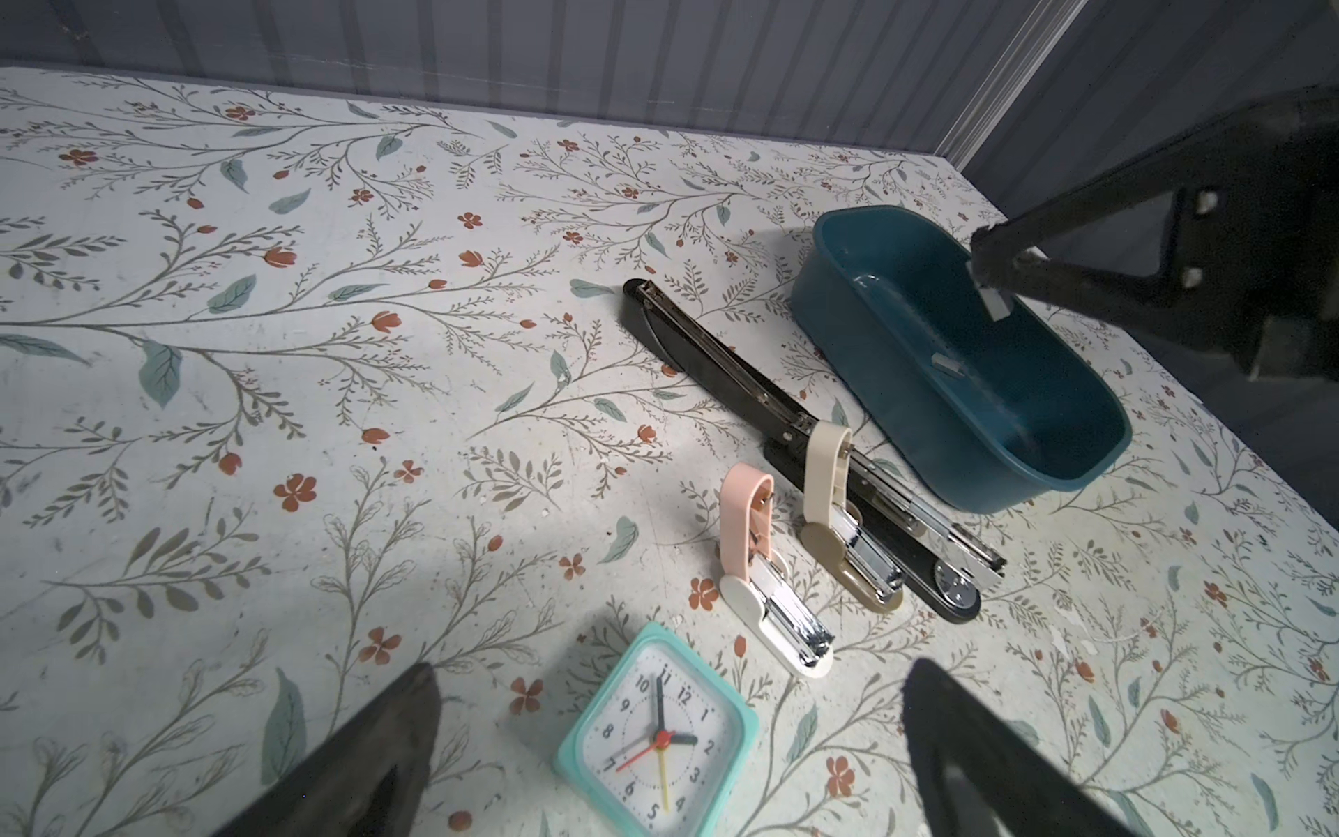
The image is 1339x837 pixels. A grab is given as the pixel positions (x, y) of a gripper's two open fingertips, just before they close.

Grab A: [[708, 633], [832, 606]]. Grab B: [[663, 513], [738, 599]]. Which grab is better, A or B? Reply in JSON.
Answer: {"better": "A", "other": "misses"}

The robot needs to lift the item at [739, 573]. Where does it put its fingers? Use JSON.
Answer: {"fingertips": [[720, 651], [812, 578]]}

